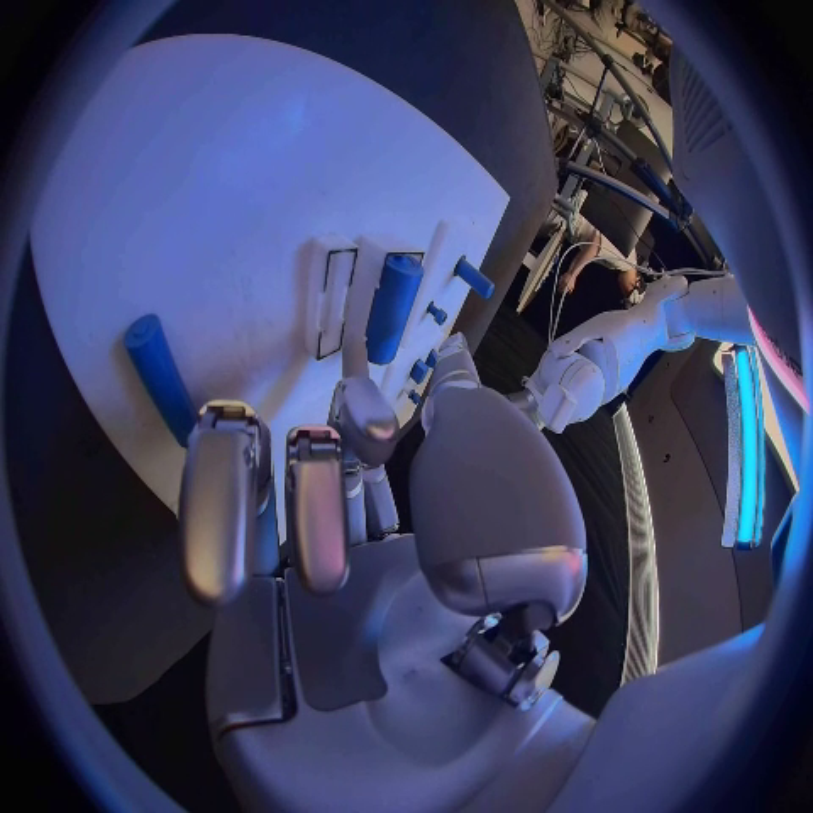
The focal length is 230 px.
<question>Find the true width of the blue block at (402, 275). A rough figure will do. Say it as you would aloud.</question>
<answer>two centimetres</answer>
